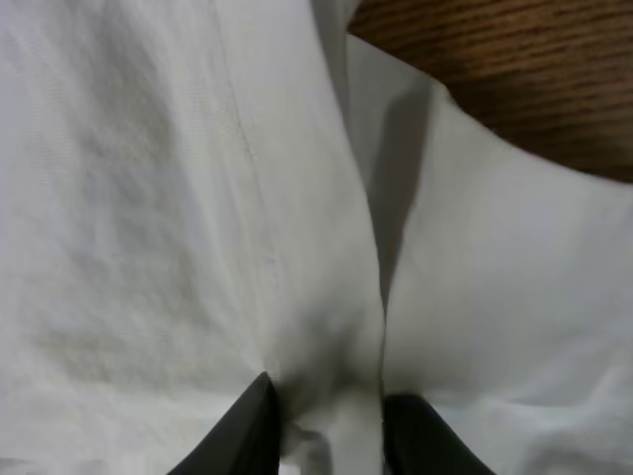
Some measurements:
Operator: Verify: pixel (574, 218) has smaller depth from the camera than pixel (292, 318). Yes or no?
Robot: yes
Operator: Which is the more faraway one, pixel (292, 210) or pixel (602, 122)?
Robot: Pixel (292, 210) is the farther one.
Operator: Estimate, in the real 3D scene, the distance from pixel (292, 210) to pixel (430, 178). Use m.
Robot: 0.031 m
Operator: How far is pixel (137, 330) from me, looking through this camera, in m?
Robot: Pixel (137, 330) sits about 0.125 m away.
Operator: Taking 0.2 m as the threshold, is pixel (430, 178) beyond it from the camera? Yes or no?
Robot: no
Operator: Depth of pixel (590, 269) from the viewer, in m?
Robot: Approximately 0.084 m.
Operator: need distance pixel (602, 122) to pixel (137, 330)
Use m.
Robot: Around 0.124 m.
